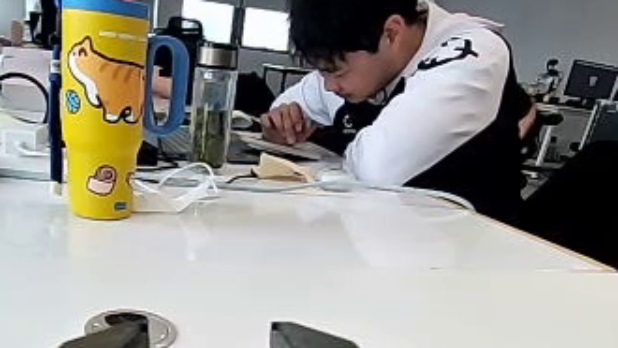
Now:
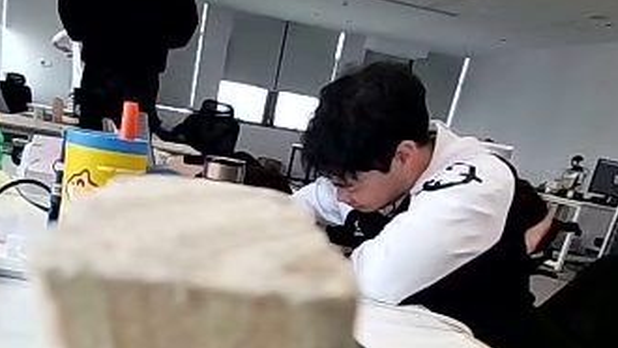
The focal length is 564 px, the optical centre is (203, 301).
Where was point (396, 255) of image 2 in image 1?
[395, 137]
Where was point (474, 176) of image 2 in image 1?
[470, 50]
